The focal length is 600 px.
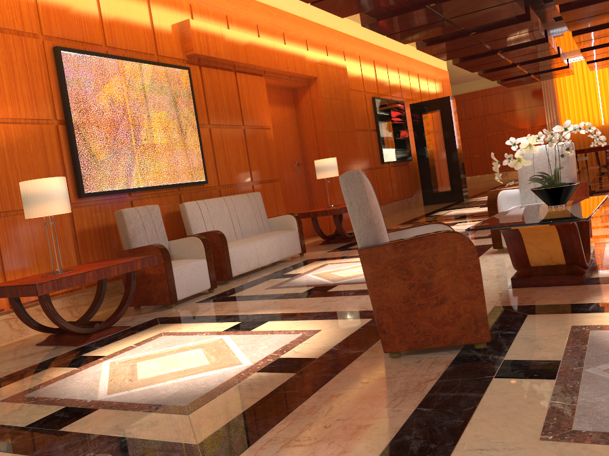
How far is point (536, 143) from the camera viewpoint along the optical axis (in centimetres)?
2313

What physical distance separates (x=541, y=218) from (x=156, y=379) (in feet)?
8.37

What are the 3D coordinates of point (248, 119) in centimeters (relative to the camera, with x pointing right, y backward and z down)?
(-80, -850, -155)

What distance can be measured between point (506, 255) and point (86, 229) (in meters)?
4.00

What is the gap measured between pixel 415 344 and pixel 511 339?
0.50m

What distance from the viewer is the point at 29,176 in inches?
208

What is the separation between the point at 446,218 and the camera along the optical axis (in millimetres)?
10416

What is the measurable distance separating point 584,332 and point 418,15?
745 centimetres

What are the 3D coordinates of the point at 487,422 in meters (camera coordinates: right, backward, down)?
(0.64, -2.14, 0.69)

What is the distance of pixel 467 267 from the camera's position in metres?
2.90

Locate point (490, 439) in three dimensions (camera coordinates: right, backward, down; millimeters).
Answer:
(614, -2014, 701)

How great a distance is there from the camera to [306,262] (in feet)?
24.0

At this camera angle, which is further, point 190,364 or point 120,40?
point 120,40

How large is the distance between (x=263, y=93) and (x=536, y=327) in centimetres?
654

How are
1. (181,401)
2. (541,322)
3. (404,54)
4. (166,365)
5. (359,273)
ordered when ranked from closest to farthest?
(181,401)
(541,322)
(166,365)
(359,273)
(404,54)

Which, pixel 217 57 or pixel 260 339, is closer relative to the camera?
pixel 260 339

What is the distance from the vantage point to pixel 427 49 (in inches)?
477

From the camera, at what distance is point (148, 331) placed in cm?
457

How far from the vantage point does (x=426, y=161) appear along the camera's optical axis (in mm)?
14547

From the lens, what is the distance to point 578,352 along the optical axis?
2.72 meters

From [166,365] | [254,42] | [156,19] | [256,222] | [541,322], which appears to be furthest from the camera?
[254,42]

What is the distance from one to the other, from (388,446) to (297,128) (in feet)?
29.1

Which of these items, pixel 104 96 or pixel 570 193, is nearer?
pixel 570 193
